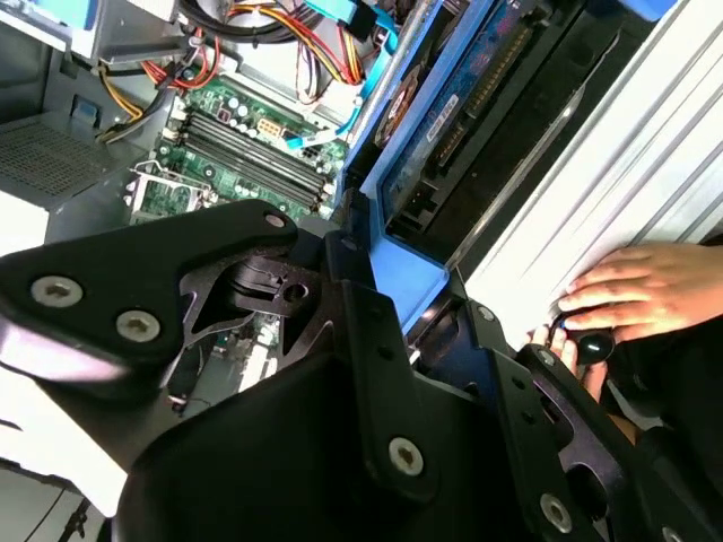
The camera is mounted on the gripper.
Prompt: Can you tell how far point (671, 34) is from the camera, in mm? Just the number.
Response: 369

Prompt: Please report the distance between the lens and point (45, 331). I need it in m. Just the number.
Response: 0.060

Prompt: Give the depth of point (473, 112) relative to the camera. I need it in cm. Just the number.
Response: 12.6

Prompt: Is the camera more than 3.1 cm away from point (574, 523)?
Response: Yes

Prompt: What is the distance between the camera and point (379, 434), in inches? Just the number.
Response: 2.6

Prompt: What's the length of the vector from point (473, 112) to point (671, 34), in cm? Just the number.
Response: 36.6

